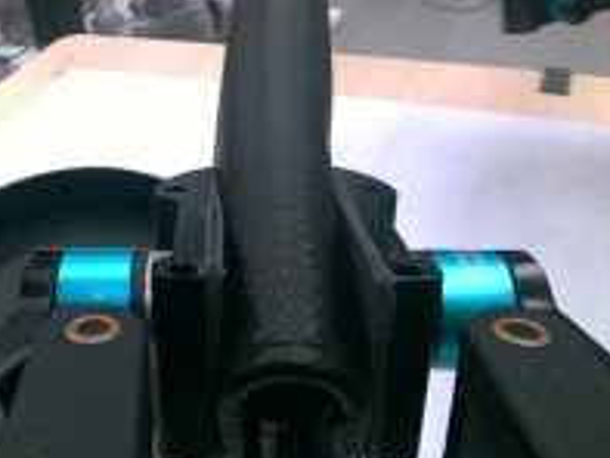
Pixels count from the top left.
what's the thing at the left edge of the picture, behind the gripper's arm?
it's a round black object with a raised rim, like a pan or shallow dish.
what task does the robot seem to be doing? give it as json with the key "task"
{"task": "possibly gripping or lining up with a long black object on a table, though the exact goal isn't clear"}
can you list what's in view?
there's a black gripper with shiny blue parts, a long black textured object, a round black dish-like thing, and a wooden table with a white sheet on it.
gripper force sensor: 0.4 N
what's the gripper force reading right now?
the gripper force sensor reads 0.4 N.
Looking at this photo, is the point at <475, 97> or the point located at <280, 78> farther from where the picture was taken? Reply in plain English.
The more distant is the point at <475, 97>.
